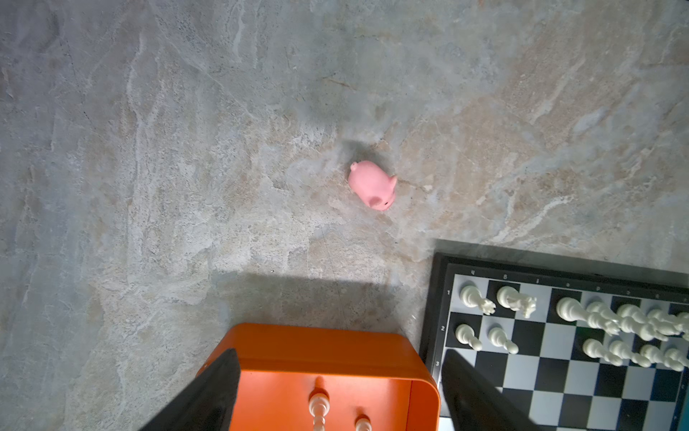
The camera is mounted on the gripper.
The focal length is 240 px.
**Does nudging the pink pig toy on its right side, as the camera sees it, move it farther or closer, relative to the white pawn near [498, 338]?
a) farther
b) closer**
a) farther

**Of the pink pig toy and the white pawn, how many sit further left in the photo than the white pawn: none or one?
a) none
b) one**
b) one

